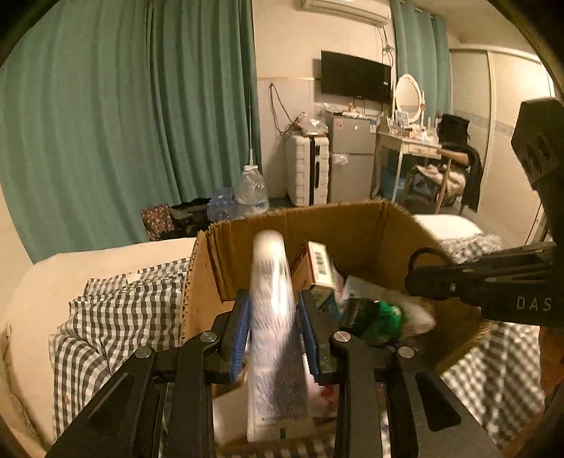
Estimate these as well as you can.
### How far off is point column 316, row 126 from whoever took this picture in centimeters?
143.5 centimeters

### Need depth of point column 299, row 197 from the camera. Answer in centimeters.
166.5 centimeters

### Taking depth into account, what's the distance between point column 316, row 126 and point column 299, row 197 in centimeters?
57.3 centimeters

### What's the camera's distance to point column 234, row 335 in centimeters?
7.8 centimeters

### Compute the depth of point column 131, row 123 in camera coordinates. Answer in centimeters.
113.0 centimeters

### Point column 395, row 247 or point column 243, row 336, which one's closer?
point column 243, row 336

